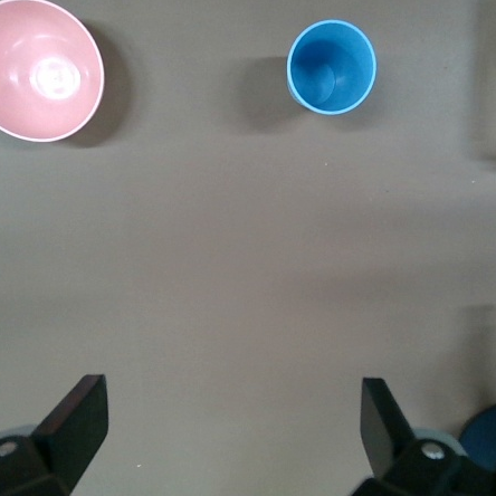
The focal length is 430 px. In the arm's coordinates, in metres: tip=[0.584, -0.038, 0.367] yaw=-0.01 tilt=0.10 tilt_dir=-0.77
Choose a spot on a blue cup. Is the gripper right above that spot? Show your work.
Blue cup: pixel (333, 59)
Going straight down, the gripper lands at: (234, 223)
Offset right in the picture ≈ 0.114 m
Offset up in the picture ≈ 0.186 m
Picture right, in the arm's axes = (cos(yaw), sin(yaw)) = (cos(-0.01), sin(-0.01)) = (1.000, -0.010)
Picture up, in the arm's axes = (-sin(yaw), cos(yaw)) = (0.010, 1.000)
Move = offset right × picture right + offset up × picture up = 0.114 × (1.000, -0.010) + 0.186 × (0.010, 1.000) = (0.116, 0.185) m
New position = tip + move = (0.584, -0.038) + (0.116, 0.185) = (0.700, 0.147) m
Distance to move = √(0.116² + 0.185²) = 0.218 m
Lined up (within 0.02 m)? 0.218 ≥ 0.02, so no
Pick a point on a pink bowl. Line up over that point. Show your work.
Pink bowl: pixel (30, 59)
Going straight down, the gripper lands at: (234, 223)
Offset right in the picture ≈ -0.211 m
Offset up in the picture ≈ 0.187 m
Picture right, in the arm's axes = (cos(yaw), sin(yaw)) = (cos(-0.01), sin(-0.01)) = (1.000, -0.010)
Picture up, in the arm's axes = (-sin(yaw), cos(yaw)) = (0.010, 1.000)
Move = offset right × picture right + offset up × picture up = -0.211 × (1.000, -0.010) + 0.187 × (0.010, 1.000) = (-0.209, 0.189) m
New position = tip + move = (0.584, -0.038) + (-0.209, 0.189) = (0.375, 0.151) m
Distance to move = √((-0.209)² + 0.189²) = 0.282 m
Lined up before moving (within 0.02 m)? 0.282 ≥ 0.02, so no
